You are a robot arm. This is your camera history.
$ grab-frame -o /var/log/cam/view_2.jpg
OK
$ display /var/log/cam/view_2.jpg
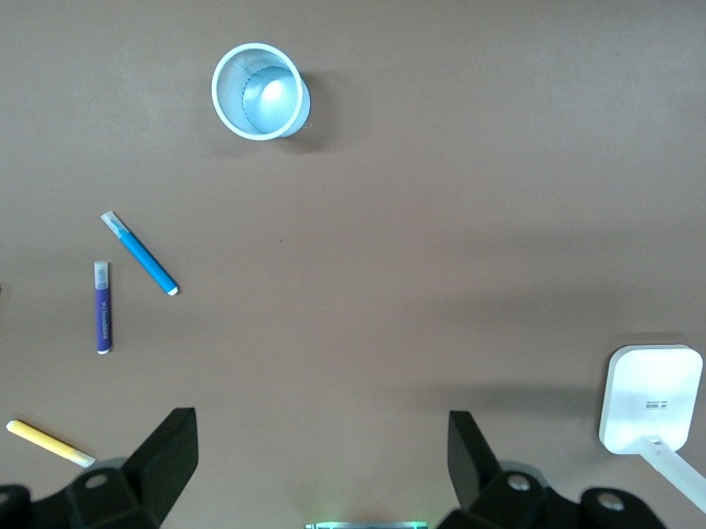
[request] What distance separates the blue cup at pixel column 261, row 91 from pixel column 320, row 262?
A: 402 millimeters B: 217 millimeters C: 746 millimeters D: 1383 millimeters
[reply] B
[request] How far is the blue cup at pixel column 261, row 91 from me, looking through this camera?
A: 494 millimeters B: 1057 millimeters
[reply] A
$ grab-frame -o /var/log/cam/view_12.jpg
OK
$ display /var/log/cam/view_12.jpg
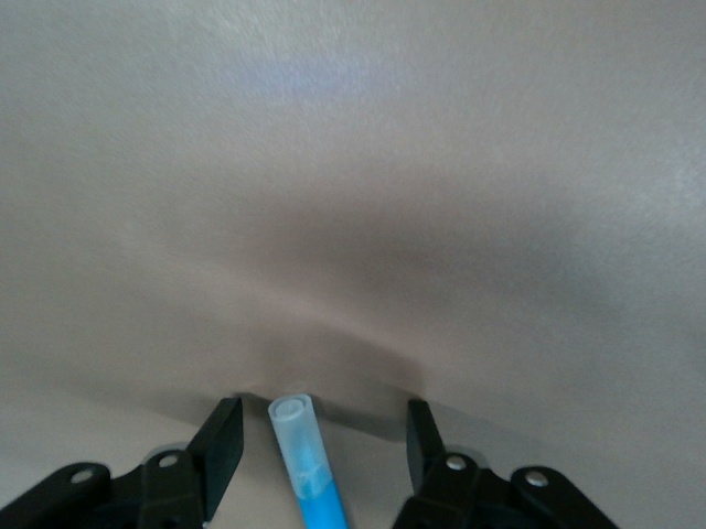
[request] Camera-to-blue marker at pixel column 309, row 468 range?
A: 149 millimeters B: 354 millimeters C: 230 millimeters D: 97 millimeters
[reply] A
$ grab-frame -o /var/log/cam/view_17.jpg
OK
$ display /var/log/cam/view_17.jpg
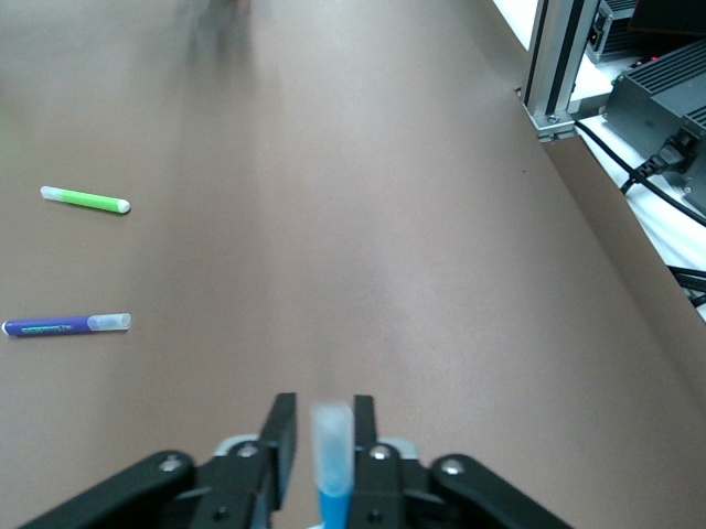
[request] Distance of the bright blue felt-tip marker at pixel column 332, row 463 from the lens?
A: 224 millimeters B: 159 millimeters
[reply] B
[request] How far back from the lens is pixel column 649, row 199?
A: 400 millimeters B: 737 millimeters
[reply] A
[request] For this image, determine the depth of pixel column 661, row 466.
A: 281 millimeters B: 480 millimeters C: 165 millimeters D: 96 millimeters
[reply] A
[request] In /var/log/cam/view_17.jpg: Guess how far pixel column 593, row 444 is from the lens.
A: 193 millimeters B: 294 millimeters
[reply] B
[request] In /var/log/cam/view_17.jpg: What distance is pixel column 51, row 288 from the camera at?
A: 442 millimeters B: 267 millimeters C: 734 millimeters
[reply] A
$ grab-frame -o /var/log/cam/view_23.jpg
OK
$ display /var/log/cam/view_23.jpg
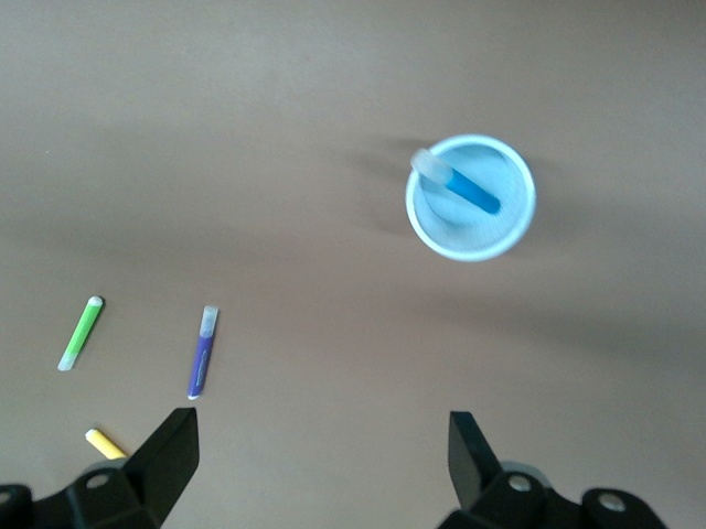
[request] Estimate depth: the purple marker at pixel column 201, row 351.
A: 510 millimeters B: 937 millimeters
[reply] A
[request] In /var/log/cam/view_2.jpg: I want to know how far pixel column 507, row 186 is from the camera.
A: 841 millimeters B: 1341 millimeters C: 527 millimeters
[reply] C
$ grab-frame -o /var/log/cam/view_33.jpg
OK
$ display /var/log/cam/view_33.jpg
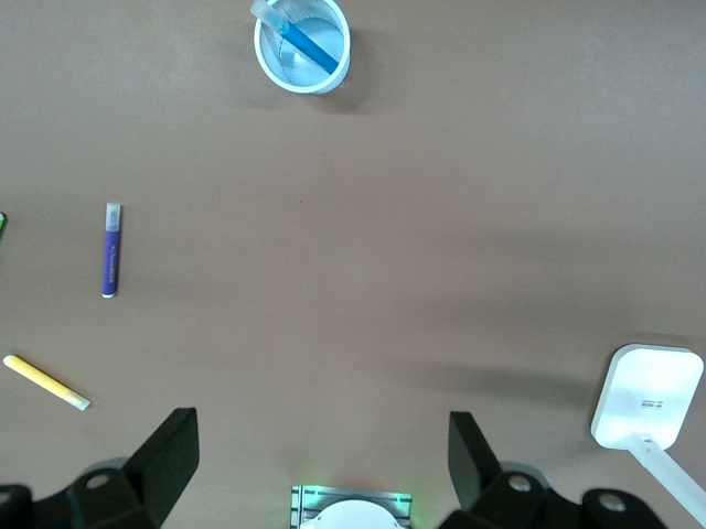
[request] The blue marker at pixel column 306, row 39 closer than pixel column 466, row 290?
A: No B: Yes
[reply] B
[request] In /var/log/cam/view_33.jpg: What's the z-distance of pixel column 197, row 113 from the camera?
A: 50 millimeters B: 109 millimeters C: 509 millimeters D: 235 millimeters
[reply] C
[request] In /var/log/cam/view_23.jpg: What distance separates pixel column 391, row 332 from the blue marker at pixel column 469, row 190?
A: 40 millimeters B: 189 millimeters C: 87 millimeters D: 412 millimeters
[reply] B
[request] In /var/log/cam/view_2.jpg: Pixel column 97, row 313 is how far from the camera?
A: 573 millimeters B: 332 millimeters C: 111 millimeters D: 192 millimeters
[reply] A
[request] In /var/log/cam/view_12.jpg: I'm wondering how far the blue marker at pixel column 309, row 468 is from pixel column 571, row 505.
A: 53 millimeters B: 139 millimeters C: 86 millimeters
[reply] C
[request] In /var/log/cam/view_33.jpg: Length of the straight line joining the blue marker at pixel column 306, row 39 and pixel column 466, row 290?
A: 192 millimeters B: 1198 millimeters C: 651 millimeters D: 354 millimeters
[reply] D
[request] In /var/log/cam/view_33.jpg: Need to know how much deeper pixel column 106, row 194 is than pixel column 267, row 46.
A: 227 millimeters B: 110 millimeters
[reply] B
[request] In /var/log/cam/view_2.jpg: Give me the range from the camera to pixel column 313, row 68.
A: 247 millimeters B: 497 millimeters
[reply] B
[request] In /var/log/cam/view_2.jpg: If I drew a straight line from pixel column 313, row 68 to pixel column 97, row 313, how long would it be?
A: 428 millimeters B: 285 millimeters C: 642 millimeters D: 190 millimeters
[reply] A
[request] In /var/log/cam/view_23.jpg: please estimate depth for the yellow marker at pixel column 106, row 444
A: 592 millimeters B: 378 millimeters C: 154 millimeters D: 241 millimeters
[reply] A
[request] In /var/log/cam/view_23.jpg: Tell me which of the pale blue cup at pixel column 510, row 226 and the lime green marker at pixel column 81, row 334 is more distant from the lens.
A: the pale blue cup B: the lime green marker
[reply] B
